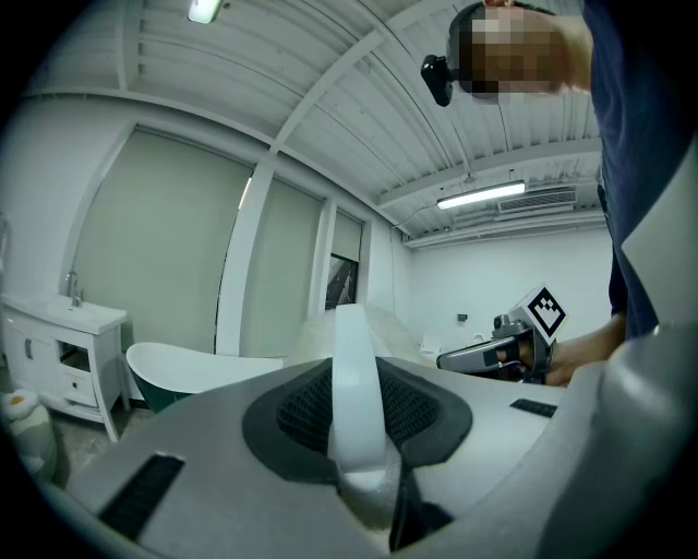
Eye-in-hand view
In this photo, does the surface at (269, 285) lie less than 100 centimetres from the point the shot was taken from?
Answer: no
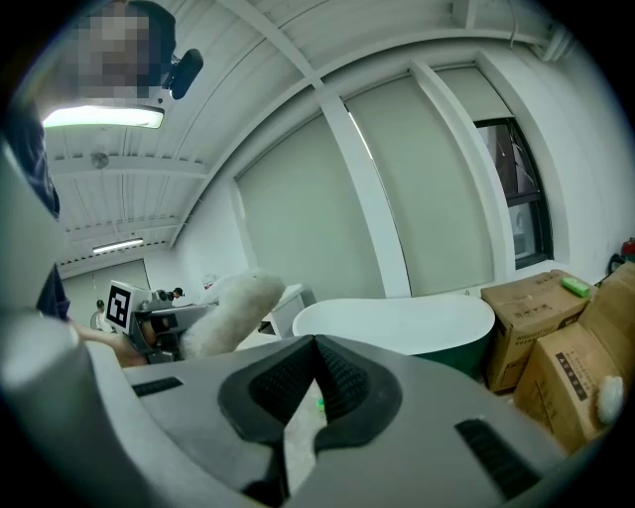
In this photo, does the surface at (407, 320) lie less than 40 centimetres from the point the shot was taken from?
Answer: no
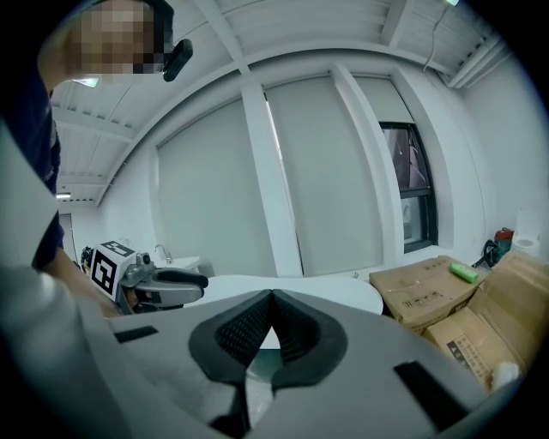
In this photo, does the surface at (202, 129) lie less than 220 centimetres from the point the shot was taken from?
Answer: yes
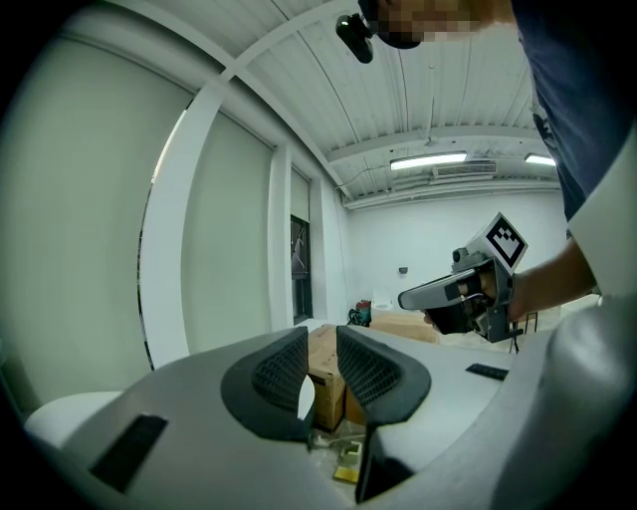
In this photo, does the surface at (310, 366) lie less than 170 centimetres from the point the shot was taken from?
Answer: yes
